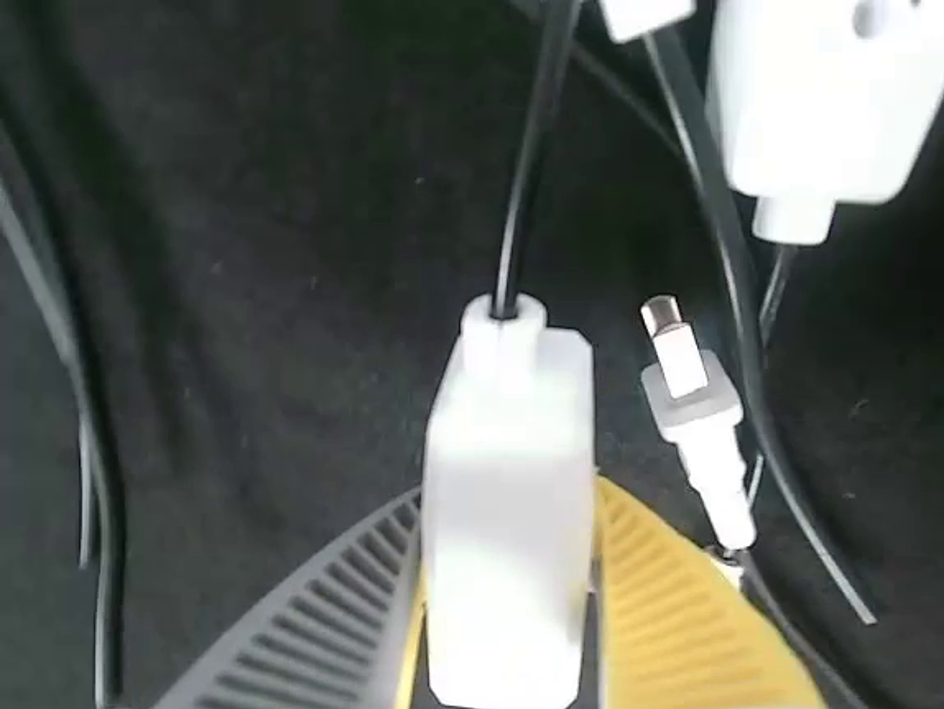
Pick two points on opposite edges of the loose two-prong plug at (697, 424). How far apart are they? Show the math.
Actual span ≈ 1.4 cm
Edges: (667, 440), (740, 403)
Apparent span = √((740 − 667)² + (440 − 403)²) = 82 px
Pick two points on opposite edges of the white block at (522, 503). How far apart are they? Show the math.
Actual span ≈ 2.4 cm
Edges: (421, 500), (592, 506)
Apparent span = √((592 − 421)² + (506 − 500)²) = 171 px
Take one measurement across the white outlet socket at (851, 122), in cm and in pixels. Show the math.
Actual span ≈ 3.1 cm
Edges: (711, 122), (931, 122)
Apparent span = 931 − 711 = 220 px
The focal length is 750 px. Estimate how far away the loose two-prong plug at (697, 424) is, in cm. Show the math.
Depth = focal length × actual span ÷ apparent span = 750 × 1.4 ÷ 82 = 12.8 cm
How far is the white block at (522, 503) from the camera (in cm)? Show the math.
Depth = focal length × actual span ÷ apparent span = 750 × 2.4 ÷ 171 = 10.5 cm
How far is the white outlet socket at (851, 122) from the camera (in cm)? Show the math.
Depth = focal length × actual span ÷ apparent span = 750 × 3.1 ÷ 220 = 10.6 cm
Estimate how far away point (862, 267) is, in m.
0.14
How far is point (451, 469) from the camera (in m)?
0.10
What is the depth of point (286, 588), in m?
0.10
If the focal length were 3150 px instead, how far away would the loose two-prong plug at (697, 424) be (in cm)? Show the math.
Depth = focal length × actual span ÷ apparent span = 3150 × 1.4 ÷ 82 = 53.8 cm
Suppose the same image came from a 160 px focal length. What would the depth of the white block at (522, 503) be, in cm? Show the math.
Depth = focal length × actual span ÷ apparent span = 160 × 2.4 ÷ 171 = 2.2 cm
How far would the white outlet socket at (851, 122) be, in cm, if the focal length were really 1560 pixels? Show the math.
Depth = focal length × actual span ÷ apparent span = 1560 × 3.1 ÷ 220 = 22.0 cm
